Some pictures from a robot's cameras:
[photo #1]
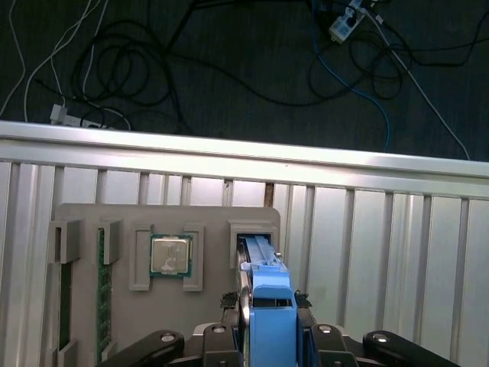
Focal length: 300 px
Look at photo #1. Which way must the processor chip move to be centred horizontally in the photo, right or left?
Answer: right
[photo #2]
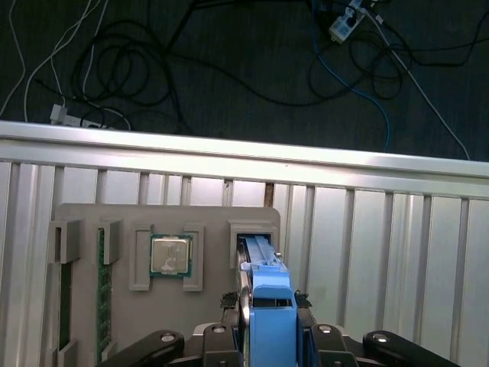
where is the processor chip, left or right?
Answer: left
